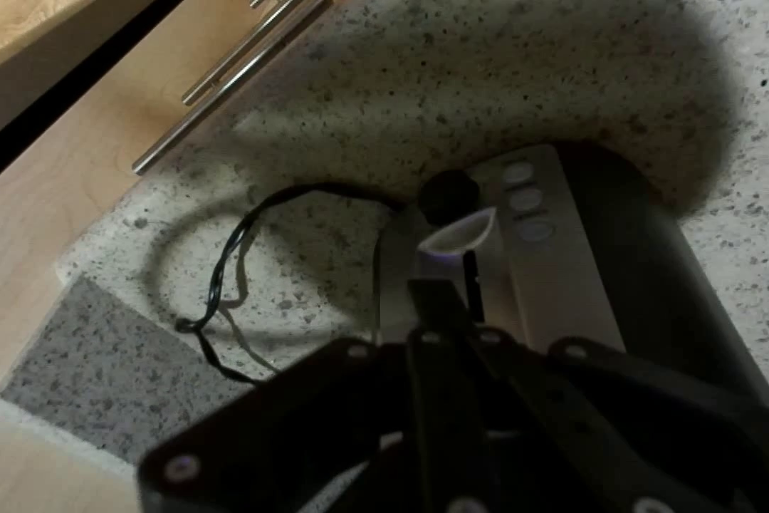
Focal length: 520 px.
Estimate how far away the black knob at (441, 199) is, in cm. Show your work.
Physical span ≈ 2.9 cm
Endpoints: (420, 210), (476, 182)
Span in pixels = √((476 - 420)² + (210 - 182)²) = 63 px
Distance from the camera = focal length × physical span / span in pixels = 520 × 2.9 / 63 = 23.9 cm
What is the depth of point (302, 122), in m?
0.275
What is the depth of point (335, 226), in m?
0.318
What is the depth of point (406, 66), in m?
0.252
